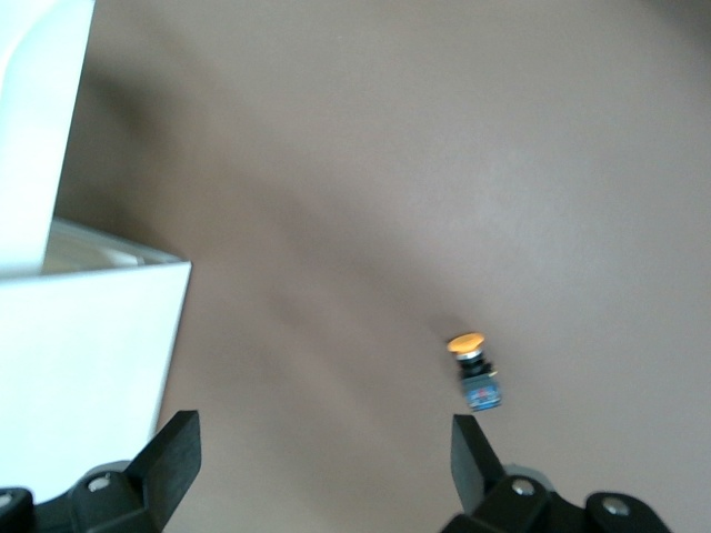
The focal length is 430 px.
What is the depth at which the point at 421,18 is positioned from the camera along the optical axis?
18.66 inches

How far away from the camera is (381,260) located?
0.509 metres

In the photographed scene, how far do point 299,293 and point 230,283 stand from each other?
0.095m

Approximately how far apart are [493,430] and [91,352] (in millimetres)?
444

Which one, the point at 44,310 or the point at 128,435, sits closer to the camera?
the point at 44,310

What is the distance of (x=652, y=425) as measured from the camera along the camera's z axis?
1.515 ft

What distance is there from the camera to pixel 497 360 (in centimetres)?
49.1

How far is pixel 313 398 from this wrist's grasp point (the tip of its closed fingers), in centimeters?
39.7

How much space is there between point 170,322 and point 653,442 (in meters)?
0.584

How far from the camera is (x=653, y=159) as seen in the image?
0.438 m

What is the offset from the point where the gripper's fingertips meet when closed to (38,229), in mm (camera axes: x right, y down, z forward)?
(-255, -92, 190)

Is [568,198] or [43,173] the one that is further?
[568,198]

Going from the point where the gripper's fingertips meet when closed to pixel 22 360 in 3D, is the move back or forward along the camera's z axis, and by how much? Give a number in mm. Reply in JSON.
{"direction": "forward", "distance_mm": 188}

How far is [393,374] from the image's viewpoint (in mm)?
519

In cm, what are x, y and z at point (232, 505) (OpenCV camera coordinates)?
(-17.3, 32.7, 58.6)

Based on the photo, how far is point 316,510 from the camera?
559mm

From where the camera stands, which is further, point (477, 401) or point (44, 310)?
point (477, 401)

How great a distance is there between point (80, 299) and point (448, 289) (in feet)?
1.221

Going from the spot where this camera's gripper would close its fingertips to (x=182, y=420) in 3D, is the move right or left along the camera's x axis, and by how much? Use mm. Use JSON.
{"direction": "left", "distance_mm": 47}

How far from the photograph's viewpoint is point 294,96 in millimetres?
513

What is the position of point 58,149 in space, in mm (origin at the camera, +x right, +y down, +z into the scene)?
(-249, -99, 353)

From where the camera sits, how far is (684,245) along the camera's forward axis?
0.440 m

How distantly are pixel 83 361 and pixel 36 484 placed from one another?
128 millimetres

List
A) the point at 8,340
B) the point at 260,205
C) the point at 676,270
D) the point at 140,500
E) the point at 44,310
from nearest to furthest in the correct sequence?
the point at 140,500 → the point at 8,340 → the point at 44,310 → the point at 676,270 → the point at 260,205

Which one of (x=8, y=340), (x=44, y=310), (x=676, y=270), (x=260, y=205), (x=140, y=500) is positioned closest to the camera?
(x=140, y=500)

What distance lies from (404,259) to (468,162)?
12.9 centimetres

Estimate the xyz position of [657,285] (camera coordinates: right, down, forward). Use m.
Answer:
(0.315, 0.019, 0.449)
